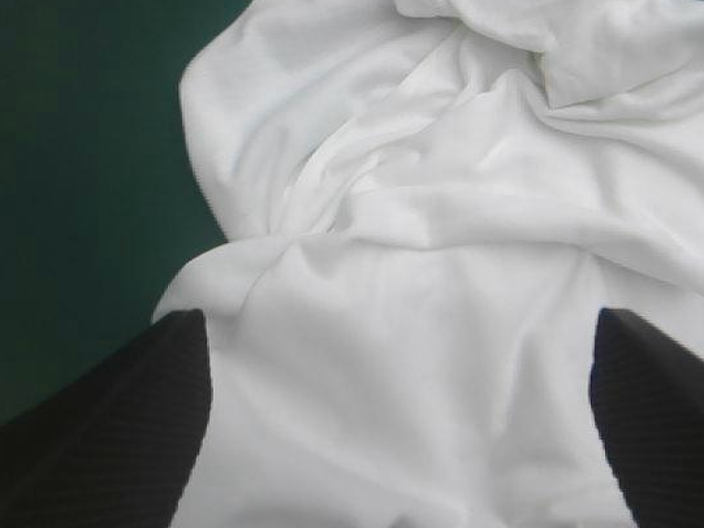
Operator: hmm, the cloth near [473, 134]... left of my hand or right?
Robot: right
